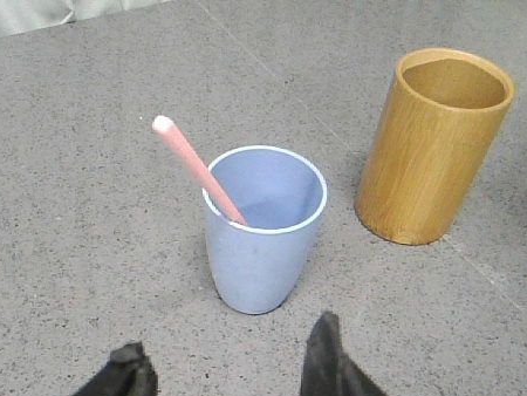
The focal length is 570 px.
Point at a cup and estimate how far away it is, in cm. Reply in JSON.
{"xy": [278, 190], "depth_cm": 40.3}
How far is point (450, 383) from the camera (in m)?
0.394
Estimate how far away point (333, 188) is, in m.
0.516
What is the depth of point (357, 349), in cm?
40.7
